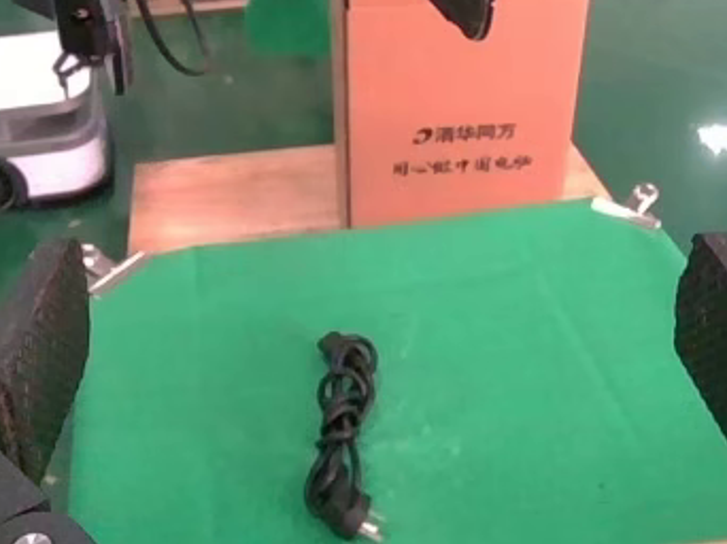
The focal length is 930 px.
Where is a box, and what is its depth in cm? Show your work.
Location: (451, 103)
Opposite edges: (335, 49), (584, 38)
Size in the image = sqrt((584 - 335)^2 + (49 - 38)^2) = 249 px
True size ≈ 38.5 cm
Depth = focal length * true size / size in the image = 930 * 38.5 / 249 = 143.8 cm
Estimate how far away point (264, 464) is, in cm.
72.8
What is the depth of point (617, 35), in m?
2.605
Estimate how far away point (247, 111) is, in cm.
242.1
